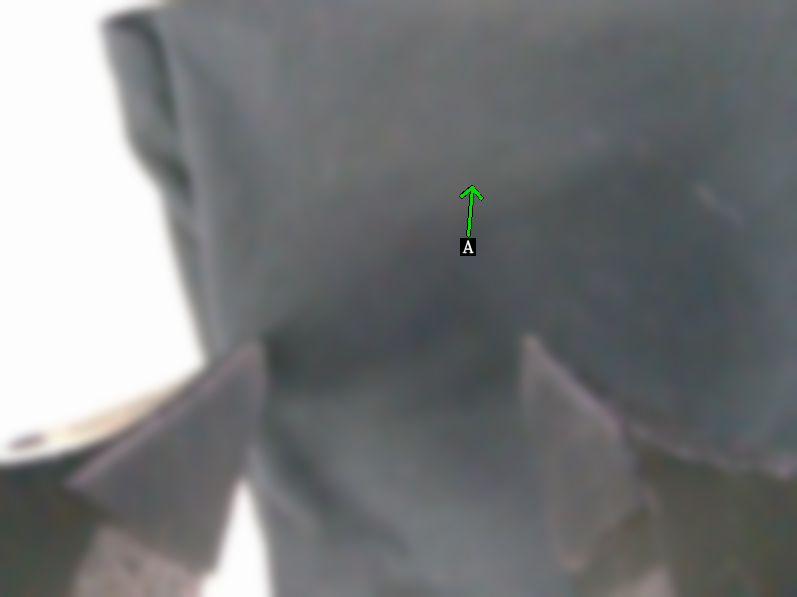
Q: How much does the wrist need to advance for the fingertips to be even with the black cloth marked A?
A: That'd be 0.048 m.
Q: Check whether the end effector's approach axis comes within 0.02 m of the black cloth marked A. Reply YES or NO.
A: NO
